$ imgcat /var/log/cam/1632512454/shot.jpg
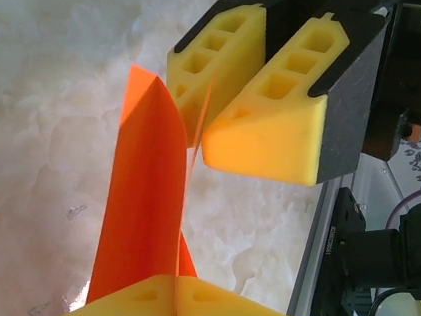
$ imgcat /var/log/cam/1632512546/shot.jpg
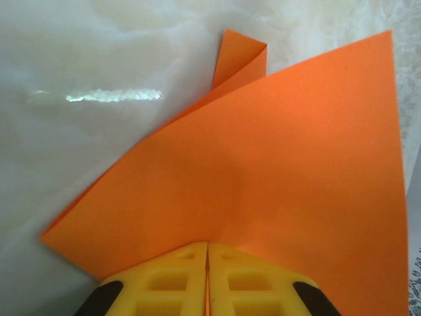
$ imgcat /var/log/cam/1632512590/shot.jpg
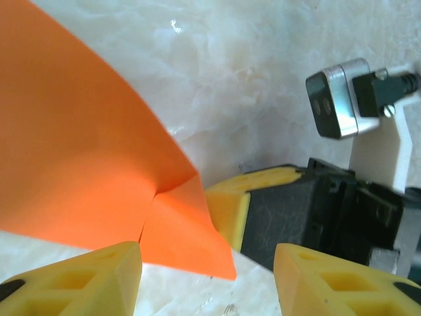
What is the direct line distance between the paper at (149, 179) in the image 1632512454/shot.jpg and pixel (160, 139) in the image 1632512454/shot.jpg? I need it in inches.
0.5 inches or so.
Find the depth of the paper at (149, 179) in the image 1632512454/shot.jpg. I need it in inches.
4.7 inches.
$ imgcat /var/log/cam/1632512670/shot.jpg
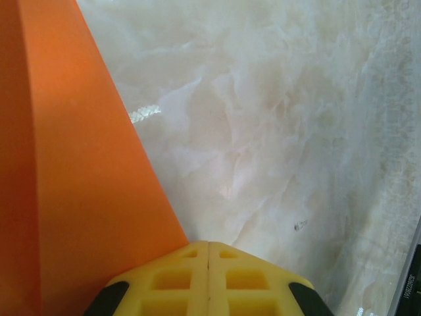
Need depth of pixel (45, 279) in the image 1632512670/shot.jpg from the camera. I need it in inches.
Maybe 2.4 inches.
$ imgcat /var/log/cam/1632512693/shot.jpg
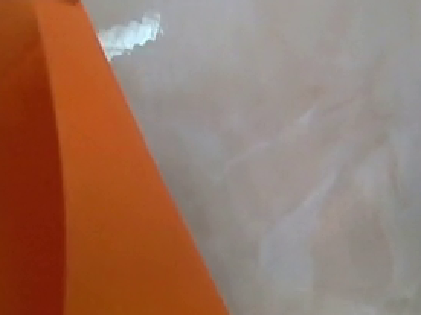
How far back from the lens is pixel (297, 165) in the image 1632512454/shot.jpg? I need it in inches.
4.6 inches or so.
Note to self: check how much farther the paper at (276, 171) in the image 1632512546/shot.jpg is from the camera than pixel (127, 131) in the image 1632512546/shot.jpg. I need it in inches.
It's 1.1 inches farther away.
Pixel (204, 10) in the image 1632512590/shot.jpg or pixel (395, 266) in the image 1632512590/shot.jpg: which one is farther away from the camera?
Pixel (204, 10) in the image 1632512590/shot.jpg sits farther back.
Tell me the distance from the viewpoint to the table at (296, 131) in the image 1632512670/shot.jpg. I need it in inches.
Depth: 5.6 inches.
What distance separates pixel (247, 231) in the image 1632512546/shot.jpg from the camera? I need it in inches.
Estimated at 3.7 inches.
